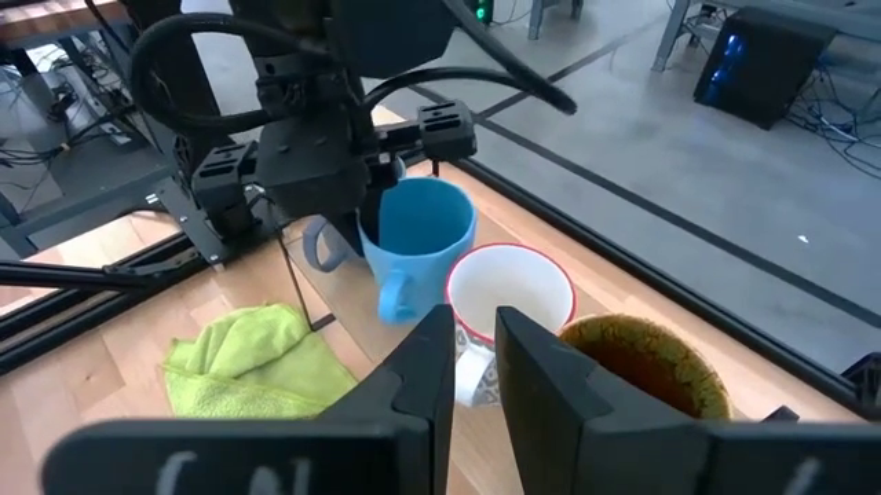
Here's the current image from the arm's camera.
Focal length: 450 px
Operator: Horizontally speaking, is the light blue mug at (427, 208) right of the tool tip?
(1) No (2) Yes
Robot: 1
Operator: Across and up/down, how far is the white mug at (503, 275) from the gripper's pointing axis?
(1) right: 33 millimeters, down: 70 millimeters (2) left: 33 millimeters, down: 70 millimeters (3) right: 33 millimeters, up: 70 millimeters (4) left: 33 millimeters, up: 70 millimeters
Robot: 1
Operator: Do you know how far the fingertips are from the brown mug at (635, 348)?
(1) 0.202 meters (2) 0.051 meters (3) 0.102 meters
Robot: 1
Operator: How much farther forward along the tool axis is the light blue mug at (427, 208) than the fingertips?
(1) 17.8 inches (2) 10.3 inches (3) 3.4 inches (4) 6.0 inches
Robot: 2
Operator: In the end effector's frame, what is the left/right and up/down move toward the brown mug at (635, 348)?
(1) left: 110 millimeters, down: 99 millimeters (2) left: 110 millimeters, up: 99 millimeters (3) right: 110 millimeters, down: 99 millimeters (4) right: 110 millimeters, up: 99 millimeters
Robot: 3
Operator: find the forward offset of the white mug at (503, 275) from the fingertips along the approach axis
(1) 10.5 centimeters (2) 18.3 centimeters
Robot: 2
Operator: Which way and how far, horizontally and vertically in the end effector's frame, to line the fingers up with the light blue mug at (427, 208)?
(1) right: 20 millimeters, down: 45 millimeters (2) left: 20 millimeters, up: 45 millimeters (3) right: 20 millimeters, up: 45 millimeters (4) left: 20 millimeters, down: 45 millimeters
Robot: 4
